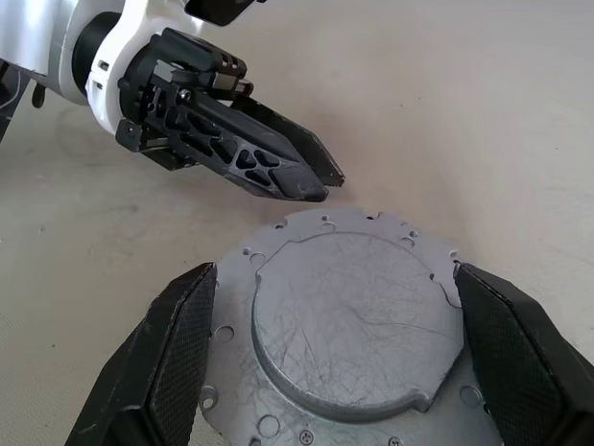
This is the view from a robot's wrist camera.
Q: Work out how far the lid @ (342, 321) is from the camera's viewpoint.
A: ~9.3 cm
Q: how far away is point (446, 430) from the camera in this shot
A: ~7.9 cm
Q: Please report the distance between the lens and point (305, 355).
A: ~8.7 cm
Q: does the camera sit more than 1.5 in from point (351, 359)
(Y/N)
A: Y
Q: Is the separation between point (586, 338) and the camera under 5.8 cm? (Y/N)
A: N
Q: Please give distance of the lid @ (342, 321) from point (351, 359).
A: ~1.0 cm
